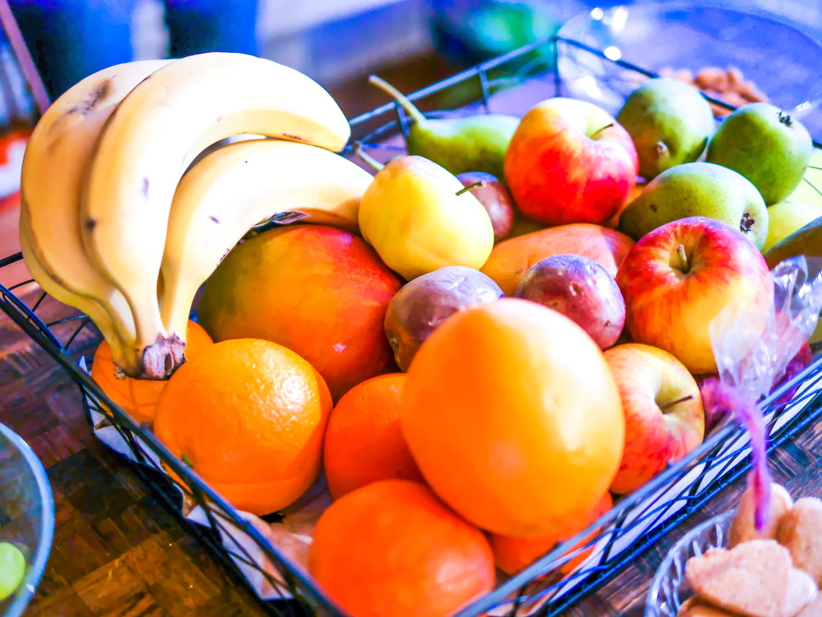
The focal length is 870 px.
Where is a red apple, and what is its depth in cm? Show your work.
Position in the image: (690, 285)
Opposite edges: (631, 334), (746, 239)
Span in the image = √((746 - 631)² + (334 - 239)²) = 149 px
Actual span ≈ 7.6 cm
Distance from the camera = focal length × actual span / span in the image = 870 × 7.6 / 149 = 44.4 cm
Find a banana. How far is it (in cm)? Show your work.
Position in the image: (170, 150)
Opposite edges: (103, 271), (264, 59)
Span in the image = √((264 - 103)² + (271 - 59)²) = 266 px
Actual span ≈ 12.8 cm
Distance from the camera = focal length × actual span / span in the image = 870 × 12.8 / 266 = 41.9 cm
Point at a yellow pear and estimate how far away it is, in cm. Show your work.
Position in the image: (424, 218)
Opposite edges: (366, 188), (490, 254)
Span in the image = √((490 - 366)² + (254 - 188)²) = 140 px
Actual span ≈ 7.6 cm
Distance from the camera = focal length × actual span / span in the image = 870 × 7.6 / 140 = 47.2 cm
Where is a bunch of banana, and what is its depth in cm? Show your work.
Position in the image: (167, 203)
Opposite edges: (34, 277), (323, 90)
Span in the image = √((323 - 34)² + (277 - 90)²) = 344 px
Actual span ≈ 17.0 cm
Distance from the camera = focal length × actual span / span in the image = 870 × 17.0 / 344 = 43.0 cm
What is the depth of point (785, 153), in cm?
55.1
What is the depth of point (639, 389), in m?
0.397
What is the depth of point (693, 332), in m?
0.434
